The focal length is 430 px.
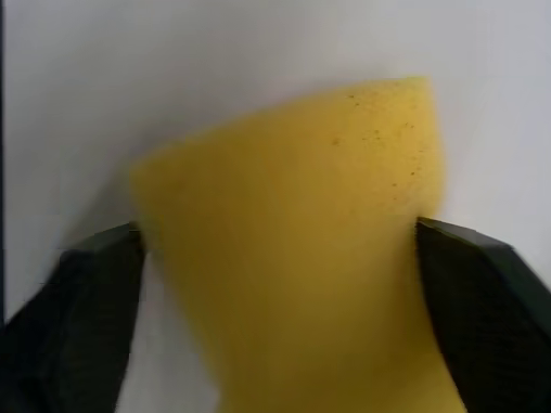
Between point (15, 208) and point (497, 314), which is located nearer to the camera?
point (497, 314)

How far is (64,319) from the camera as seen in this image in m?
0.06

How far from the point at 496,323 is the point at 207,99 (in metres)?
0.08

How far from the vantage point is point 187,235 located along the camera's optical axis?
0.08 m

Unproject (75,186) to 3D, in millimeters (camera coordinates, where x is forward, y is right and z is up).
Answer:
(97, -46, 5)

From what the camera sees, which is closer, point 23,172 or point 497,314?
point 497,314

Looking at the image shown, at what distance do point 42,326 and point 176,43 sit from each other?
71 mm

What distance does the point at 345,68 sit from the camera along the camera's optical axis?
10.9 cm

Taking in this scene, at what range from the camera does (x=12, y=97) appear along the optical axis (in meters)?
0.10

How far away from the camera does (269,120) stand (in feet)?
0.29

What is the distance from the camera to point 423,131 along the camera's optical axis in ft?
0.31

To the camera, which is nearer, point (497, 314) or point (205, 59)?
point (497, 314)

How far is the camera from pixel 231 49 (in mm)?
104

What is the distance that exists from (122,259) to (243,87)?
5.2cm

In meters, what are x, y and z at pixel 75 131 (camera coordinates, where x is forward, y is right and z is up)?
(0.097, -0.046, 0.017)

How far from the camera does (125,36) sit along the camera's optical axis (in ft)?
0.33

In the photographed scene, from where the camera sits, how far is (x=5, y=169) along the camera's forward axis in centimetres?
9.6

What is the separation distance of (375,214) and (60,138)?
2.89 inches

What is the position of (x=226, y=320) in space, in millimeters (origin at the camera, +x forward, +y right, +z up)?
(85, -10, -22)

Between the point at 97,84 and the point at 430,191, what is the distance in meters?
0.08

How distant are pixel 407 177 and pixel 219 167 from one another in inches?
1.65
